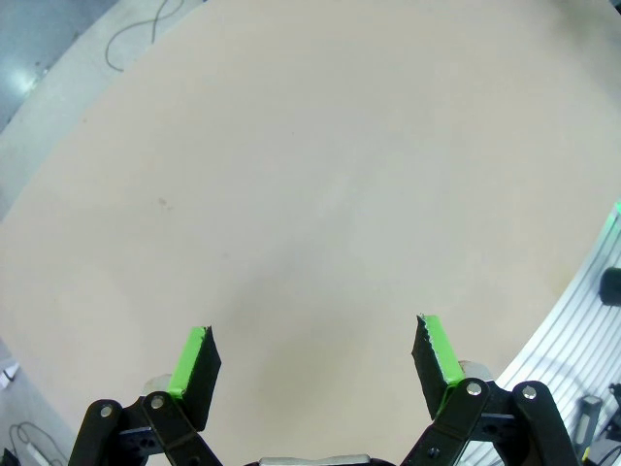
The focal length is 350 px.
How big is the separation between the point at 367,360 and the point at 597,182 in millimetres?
426

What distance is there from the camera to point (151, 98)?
0.371 meters

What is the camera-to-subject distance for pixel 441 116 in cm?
38.6

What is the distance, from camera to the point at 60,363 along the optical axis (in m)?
0.348

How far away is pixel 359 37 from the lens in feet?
1.270

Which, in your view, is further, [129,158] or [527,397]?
[129,158]

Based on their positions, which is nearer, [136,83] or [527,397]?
[527,397]

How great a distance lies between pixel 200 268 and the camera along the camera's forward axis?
0.364 meters

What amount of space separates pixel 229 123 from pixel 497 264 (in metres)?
0.352

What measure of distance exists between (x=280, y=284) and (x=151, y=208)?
16.7cm

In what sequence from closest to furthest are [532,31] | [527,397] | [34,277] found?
[527,397] → [34,277] → [532,31]

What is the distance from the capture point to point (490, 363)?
37.3 centimetres

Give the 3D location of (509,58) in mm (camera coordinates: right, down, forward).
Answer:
(283, -254, 397)

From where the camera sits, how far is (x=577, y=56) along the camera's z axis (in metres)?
0.407

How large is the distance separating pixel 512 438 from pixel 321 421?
0.321 meters

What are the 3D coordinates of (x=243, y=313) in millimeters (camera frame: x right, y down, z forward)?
(-71, 79, 363)

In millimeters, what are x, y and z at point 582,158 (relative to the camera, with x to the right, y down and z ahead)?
(397, -116, 395)

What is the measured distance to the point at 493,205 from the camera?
383 millimetres

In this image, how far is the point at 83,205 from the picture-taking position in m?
0.360

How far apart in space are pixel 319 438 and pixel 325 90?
1.309 feet

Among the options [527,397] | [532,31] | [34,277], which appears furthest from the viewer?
[532,31]

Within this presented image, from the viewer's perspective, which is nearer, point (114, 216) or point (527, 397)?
point (527, 397)

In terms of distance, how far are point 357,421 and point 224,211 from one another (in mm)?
279
